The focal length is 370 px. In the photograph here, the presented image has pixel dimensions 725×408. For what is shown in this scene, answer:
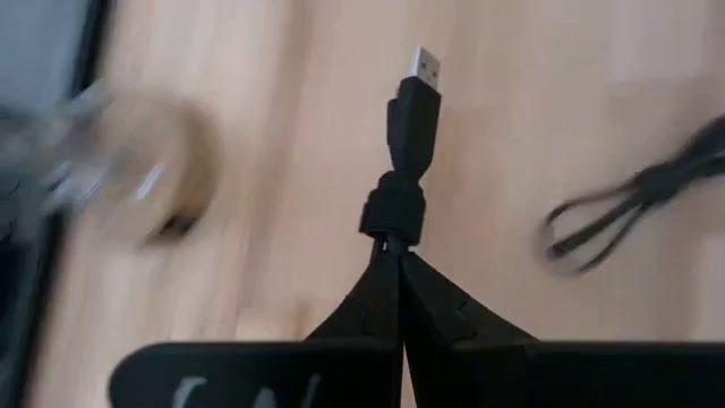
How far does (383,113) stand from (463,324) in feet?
0.67

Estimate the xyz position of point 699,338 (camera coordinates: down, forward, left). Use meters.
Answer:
(0.062, 0.173, -0.159)

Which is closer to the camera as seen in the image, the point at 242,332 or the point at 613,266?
the point at 613,266

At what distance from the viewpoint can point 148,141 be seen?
0.938 feet

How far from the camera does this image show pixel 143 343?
0.31 meters

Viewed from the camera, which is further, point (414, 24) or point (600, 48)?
point (414, 24)

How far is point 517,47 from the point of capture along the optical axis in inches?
8.67

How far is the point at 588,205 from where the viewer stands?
0.20 metres

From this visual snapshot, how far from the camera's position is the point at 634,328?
0.598ft

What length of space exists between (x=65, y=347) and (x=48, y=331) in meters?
0.03

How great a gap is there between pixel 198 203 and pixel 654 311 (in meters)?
0.31

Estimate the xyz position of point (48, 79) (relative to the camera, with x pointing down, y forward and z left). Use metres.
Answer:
(-0.137, 0.392, 0.343)

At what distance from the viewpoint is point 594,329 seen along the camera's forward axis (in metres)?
0.19

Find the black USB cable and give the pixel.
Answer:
(410, 126)

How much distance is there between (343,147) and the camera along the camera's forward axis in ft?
0.84

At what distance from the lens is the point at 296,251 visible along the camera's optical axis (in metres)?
0.26

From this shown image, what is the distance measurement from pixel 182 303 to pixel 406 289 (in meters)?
0.27

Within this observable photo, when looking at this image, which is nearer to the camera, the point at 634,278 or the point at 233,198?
the point at 634,278
